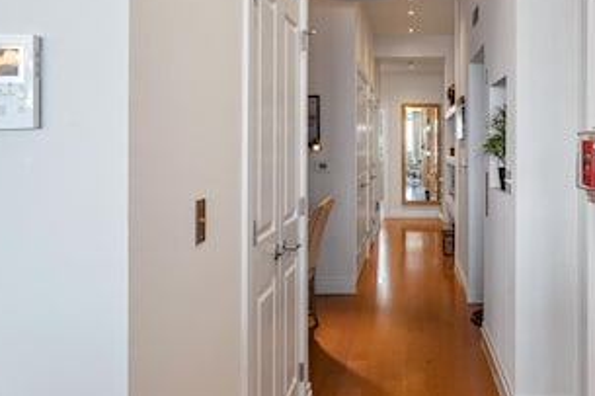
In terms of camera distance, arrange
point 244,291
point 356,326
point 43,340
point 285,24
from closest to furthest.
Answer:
point 43,340, point 244,291, point 285,24, point 356,326

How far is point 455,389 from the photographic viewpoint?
132 inches

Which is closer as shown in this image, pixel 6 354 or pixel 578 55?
pixel 6 354

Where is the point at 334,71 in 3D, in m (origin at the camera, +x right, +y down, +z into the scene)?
(0.39, -1.24, 5.66)

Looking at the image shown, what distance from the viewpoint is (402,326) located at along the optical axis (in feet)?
15.0

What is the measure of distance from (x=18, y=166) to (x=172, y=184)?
11.7 inches

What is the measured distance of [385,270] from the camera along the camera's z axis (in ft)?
22.2

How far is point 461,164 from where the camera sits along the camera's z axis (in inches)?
232

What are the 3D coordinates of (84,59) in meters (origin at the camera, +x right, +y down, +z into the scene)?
(-0.39, -0.26, 1.18)

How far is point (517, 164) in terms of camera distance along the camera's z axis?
2.83 metres

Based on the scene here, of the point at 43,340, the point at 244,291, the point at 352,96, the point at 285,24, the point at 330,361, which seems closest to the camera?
the point at 43,340

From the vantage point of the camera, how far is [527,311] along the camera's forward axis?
9.33 feet

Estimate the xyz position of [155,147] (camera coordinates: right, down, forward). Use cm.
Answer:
(-29, -11, 130)

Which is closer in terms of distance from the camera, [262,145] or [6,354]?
[6,354]

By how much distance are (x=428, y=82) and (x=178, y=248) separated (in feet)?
35.5

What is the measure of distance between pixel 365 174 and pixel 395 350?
3250mm

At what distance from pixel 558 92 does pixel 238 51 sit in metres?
1.75

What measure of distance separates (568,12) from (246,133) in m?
1.88

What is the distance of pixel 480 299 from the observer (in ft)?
17.2

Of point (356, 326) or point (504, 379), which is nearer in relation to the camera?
point (504, 379)

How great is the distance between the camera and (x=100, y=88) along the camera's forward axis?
118cm

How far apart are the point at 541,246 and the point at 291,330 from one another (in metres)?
1.32

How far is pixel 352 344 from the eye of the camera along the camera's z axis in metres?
4.24
